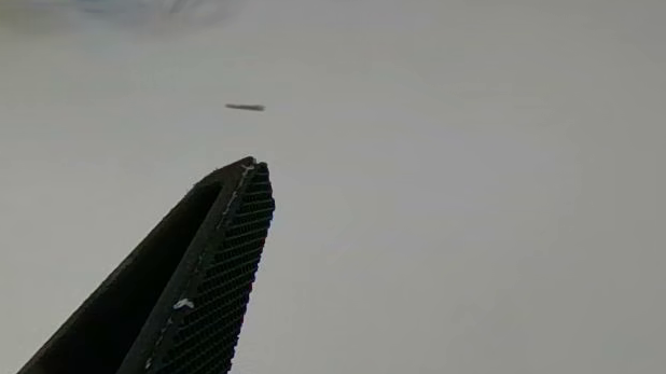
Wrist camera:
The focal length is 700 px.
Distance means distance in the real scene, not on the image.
[INFO] Euclidean distance point [431, 257] to point [317, 65]: 18.6 centimeters
[INFO] point [98, 178] vs point [317, 65] farther: point [317, 65]
[INFO] depth reading for point [585, 260]: 29.9 centimeters
[INFO] camera depth of point [586, 10]: 47.3 centimeters
[INFO] depth of point [203, 340]: 9.3 centimeters
[INFO] distance camera to point [431, 257]: 31.5 centimeters
[INFO] camera range to point [485, 217]: 32.8 centimeters
[INFO] point [485, 217] to point [98, 178] straight line: 20.1 centimeters
